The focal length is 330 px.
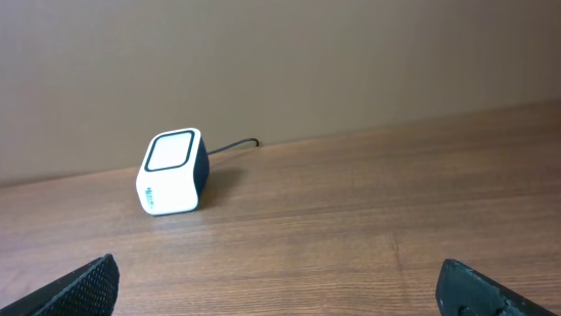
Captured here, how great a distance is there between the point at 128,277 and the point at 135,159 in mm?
350

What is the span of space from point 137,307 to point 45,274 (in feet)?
0.572

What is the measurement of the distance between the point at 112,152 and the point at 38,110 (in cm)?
16.1

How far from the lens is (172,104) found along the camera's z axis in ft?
2.036

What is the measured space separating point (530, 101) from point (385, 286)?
47.7cm

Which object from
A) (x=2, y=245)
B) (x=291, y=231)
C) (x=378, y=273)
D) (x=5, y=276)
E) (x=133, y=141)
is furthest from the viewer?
(x=133, y=141)

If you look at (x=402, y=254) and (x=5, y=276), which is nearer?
(x=402, y=254)

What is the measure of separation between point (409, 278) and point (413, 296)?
19 mm

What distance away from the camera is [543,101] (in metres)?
0.564

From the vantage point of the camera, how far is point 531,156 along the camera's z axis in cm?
43.2

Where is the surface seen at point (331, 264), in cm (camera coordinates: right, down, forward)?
(5.2, 10.9, 34.1)

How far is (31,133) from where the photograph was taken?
2.213 feet

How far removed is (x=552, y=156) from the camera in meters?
0.423

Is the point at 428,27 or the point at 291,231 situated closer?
the point at 291,231

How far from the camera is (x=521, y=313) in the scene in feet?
0.213

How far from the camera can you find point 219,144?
2.143ft

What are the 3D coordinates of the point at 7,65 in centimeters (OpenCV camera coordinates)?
(-51.1, -17.2, 60.7)

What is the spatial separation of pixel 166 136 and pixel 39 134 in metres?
0.340

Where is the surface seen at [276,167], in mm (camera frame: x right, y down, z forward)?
(-7, 15, 555)

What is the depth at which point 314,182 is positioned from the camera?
48.8 cm

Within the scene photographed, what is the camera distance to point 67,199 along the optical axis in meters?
0.612

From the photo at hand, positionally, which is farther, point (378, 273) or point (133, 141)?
point (133, 141)

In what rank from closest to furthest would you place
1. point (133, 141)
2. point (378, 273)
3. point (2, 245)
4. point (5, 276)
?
point (378, 273) → point (5, 276) → point (2, 245) → point (133, 141)
